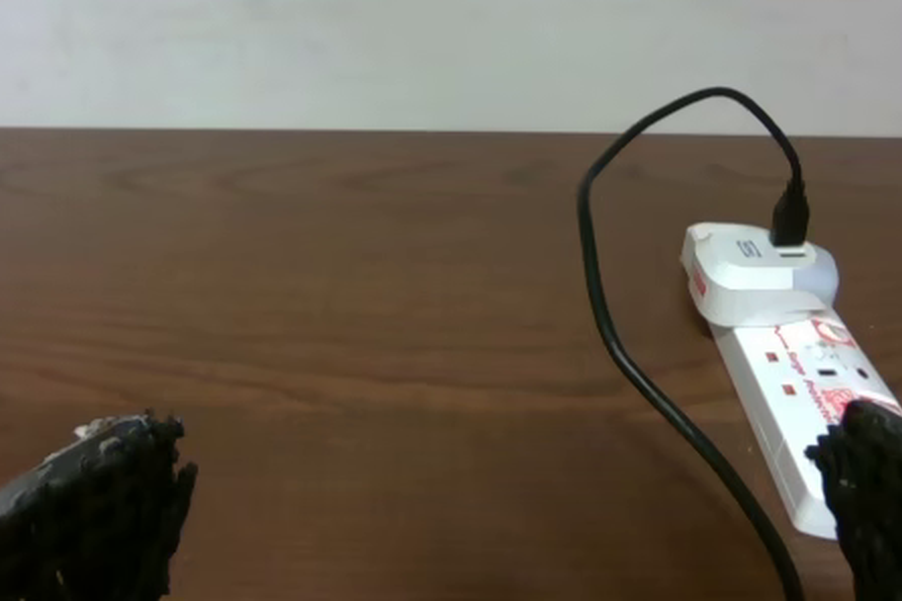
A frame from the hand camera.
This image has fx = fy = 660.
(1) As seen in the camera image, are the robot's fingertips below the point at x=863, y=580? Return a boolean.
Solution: false
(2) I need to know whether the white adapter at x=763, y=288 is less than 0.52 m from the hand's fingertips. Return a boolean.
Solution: true
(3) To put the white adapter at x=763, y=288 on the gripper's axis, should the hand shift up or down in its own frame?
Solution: down
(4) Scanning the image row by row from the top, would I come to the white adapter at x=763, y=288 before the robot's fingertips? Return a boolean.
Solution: true
